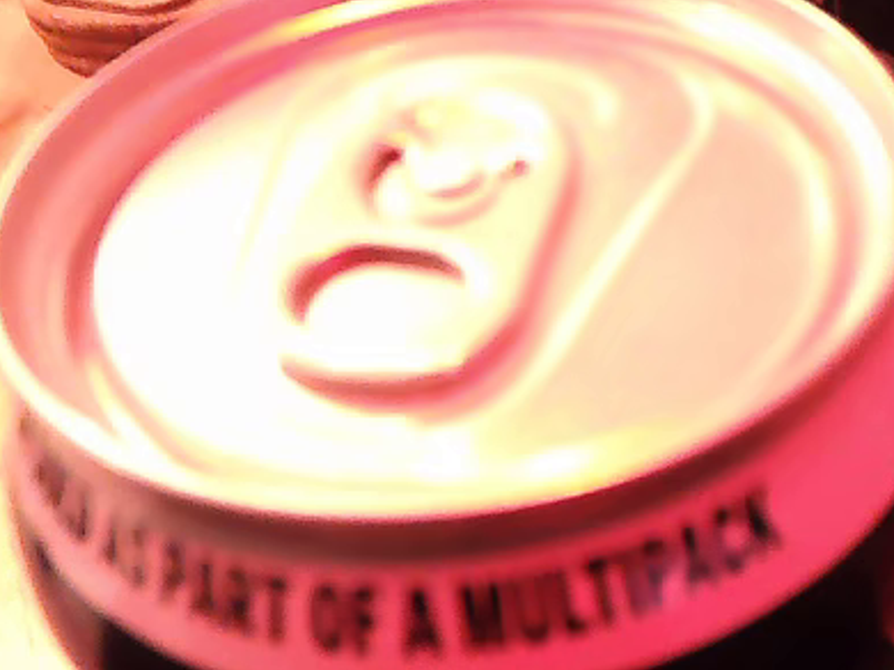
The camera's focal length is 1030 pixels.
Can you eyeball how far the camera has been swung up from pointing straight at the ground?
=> 51 degrees
